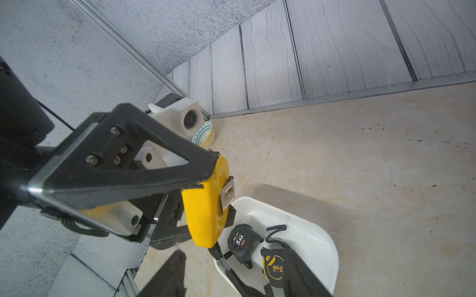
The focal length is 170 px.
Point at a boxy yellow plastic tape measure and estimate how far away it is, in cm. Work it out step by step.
Position in the image: (205, 213)
Edges: (183, 201), (221, 201)
Size in pixels = 221 − 183 = 38 px
True size ≈ 2.3 cm
Depth = focal length × true size / size in pixels = 170 × 2.3 / 38 = 10.3 cm
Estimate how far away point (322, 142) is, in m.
0.411
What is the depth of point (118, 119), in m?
0.098
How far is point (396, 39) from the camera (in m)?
0.321
